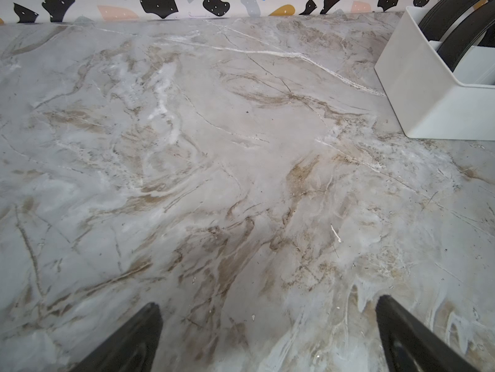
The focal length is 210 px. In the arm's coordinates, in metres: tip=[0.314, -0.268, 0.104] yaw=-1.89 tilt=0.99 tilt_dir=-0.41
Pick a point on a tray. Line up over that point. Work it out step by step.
Tray: at (450, 109)
Where the gripper would land: (247, 316)
Error right in the image ~ 0.235 m
Error up in the image ~ 0.201 m
Image right, in the arm's axes = (cos(yaw), sin(yaw)) = (cos(-1.89), sin(-1.89)) = (-0.314, -0.949)
Image up, in the arm's axes = (-sin(yaw), cos(yaw)) = (0.949, -0.314)
Move = error right * image right + error up * image up = 0.235 * (-0.314, -0.949) + 0.201 * (0.949, -0.314) = (0.117, -0.286) m
Goal = tip + move = (0.314, -0.268) + (0.117, -0.286) = (0.431, -0.554) m
Length of the move = sqrt(0.117**2 + (-0.286)**2) = 0.309 m
Lined up before the move (within 0.02 m)? 0.309 >= 0.02, so no
